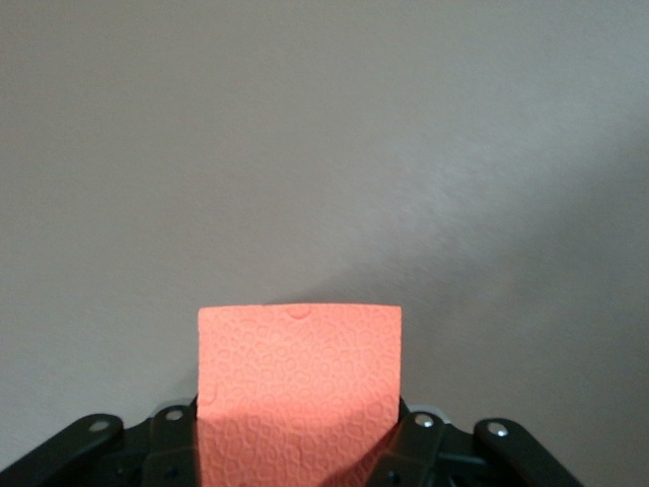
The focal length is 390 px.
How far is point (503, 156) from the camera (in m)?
0.207
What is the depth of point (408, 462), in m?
0.089
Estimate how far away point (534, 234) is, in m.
0.197
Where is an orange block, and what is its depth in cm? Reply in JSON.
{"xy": [298, 379], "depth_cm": 11.2}
